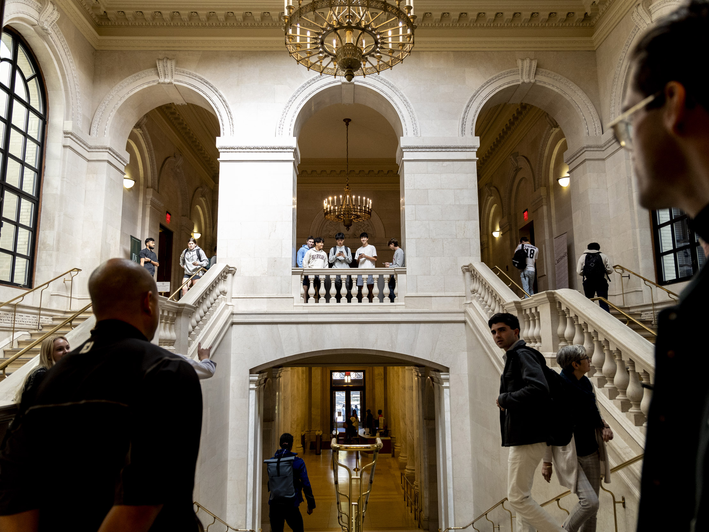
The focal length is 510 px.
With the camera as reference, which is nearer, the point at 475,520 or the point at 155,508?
the point at 155,508

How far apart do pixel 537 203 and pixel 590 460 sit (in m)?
12.0

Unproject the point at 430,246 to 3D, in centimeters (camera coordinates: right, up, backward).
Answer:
(153, 39, -1035)

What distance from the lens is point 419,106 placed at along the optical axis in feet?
35.9

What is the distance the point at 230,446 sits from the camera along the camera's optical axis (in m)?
9.18

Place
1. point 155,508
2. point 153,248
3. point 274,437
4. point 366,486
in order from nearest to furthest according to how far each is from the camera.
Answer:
point 155,508 → point 153,248 → point 274,437 → point 366,486

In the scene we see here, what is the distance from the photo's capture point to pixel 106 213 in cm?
1078

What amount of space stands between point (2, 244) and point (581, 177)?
11.1 meters

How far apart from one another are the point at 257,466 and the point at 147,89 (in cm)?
817

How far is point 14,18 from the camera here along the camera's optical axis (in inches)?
341

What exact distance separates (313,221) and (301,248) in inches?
378

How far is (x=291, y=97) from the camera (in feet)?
35.7

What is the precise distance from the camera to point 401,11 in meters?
6.94

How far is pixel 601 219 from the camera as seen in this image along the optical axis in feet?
34.4

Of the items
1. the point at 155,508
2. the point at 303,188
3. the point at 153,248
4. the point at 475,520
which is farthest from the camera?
the point at 303,188

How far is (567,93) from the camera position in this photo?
36.2 feet

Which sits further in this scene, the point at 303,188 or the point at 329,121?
the point at 303,188

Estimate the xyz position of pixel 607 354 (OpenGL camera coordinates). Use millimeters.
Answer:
(2544, -888, -5196)

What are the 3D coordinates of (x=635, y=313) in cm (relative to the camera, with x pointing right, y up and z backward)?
(511, -87, -942)

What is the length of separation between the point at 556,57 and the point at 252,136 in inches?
265

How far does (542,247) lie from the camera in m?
14.8

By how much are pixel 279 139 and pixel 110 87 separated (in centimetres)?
392

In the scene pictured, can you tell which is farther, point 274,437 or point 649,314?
point 274,437
